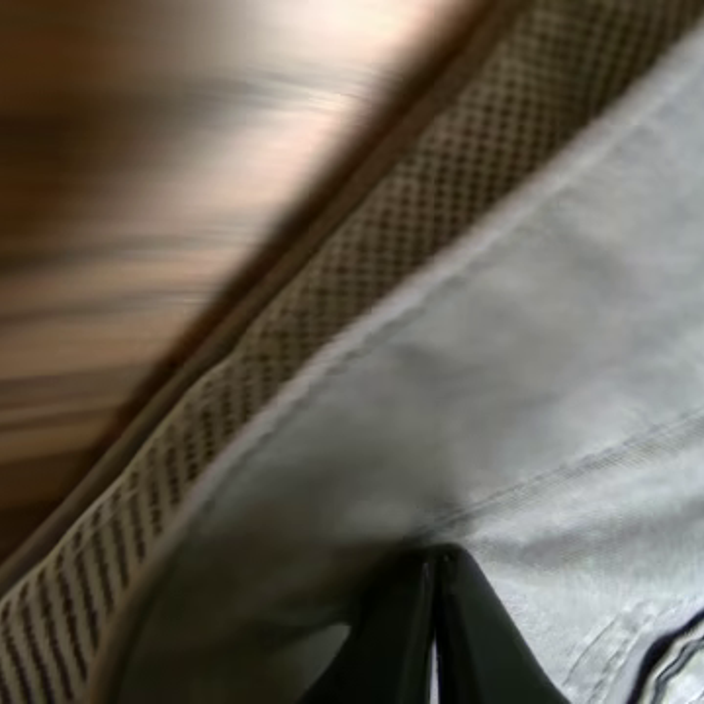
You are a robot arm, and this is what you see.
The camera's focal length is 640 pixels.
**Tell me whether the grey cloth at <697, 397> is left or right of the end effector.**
Hmm, right.

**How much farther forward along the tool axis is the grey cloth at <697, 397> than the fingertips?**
That'd be 25 mm.

